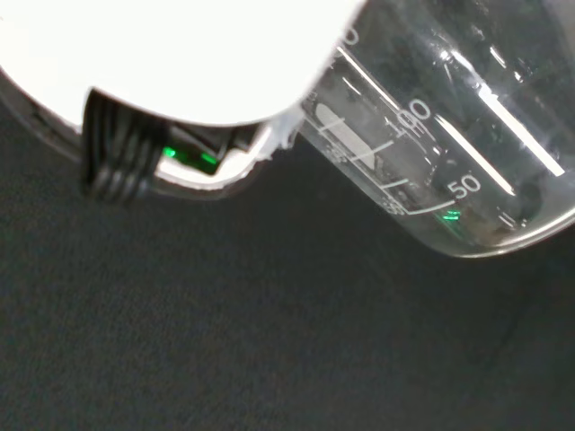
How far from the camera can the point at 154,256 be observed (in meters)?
0.260

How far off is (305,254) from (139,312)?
8.7 centimetres

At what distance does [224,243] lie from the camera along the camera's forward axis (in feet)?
0.886

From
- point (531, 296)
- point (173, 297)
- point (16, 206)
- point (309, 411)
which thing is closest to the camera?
point (16, 206)

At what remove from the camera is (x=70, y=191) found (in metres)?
0.244

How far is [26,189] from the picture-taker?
0.780ft

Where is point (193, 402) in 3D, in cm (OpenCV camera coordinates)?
(-4.9, 9.4, 27.9)

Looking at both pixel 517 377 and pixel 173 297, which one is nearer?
pixel 173 297

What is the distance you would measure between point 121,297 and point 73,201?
0.164 feet

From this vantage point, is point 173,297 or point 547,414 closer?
point 173,297

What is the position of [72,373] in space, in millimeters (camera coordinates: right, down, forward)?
(-101, 73, 257)

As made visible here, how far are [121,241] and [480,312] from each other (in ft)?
0.685

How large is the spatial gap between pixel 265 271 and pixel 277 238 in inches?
0.71

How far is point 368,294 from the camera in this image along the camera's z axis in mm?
301

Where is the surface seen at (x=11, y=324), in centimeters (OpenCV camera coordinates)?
(-12.3, 4.8, 24.5)

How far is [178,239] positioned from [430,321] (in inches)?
6.04

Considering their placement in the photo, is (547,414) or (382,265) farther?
(547,414)

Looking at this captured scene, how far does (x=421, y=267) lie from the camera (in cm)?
30.9

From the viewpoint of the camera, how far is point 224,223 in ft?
0.880

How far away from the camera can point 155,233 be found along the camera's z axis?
259 millimetres

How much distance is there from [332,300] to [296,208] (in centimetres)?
5.5

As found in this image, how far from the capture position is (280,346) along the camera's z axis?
0.289 m

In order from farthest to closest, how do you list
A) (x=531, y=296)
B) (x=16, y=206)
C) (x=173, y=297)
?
1. (x=531, y=296)
2. (x=173, y=297)
3. (x=16, y=206)
